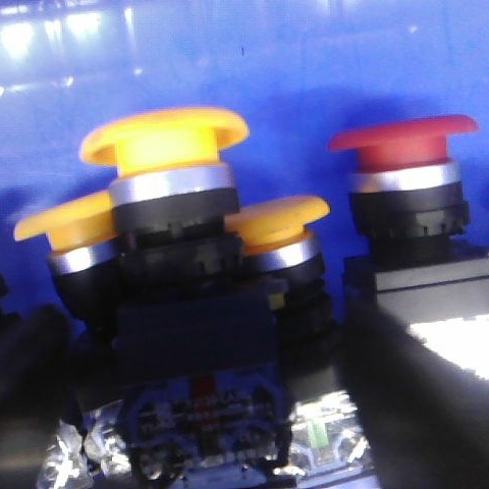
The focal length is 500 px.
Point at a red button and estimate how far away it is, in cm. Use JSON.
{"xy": [412, 143], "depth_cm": 13.2}
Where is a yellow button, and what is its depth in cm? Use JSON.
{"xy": [185, 137], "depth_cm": 10.5}
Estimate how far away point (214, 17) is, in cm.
15.7
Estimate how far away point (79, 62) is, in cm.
15.6
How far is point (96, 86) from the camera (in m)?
0.156
